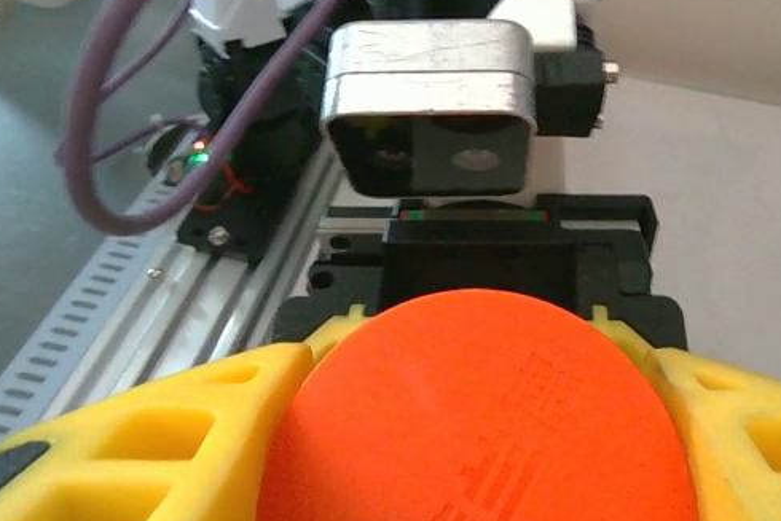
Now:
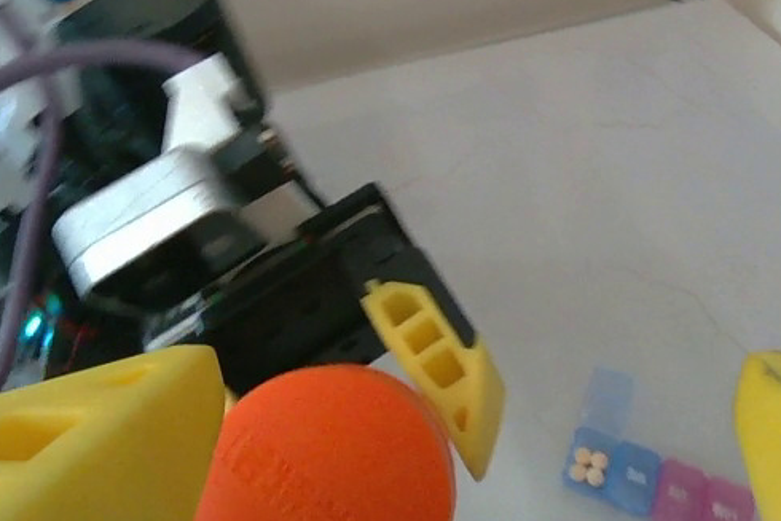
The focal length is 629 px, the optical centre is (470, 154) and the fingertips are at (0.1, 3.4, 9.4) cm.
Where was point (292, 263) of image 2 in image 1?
[518, 230]
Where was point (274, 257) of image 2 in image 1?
[503, 212]
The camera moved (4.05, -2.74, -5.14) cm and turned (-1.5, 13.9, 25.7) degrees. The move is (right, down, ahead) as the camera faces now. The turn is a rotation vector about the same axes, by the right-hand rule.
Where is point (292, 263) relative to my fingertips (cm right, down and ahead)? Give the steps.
Match in image 1: (518, 230)
Lens distortion: small
Without the rotation = (518, 230) rotated by (1.5, -13.9, -25.7) degrees = (394, 220)
Disparity in x = 394 − 292 = 102 px
Pixels from centre = 394 − 470 = -76 px
Depth = (focal length × move right − pixels from centre × move ahead) ÷ disparity = (629 × 4.05 − (-76) × (-5.14)) ÷ 102 = (2547.45 − 390.64) ÷ 102 = 2156.81 ÷ 102 = 21.1 cm
Right of the camera = (x − centre x) × depth ÷ focal length = (292 − 470) × 21.1 ÷ 629 = -6.0 cm
Down from the camera = (y − centre y) × depth ÷ focal length = (263 − 154) × 21.1 ÷ 629 = 3.7 cm
Offset = (right, down, depth) − fingertips = (-6.0, 3.7, 21.1) − (0.1, 3.4, 9.4) = (-6.1, 0.3, 11.7) cm
Would the fingertips close on that exact spot? no
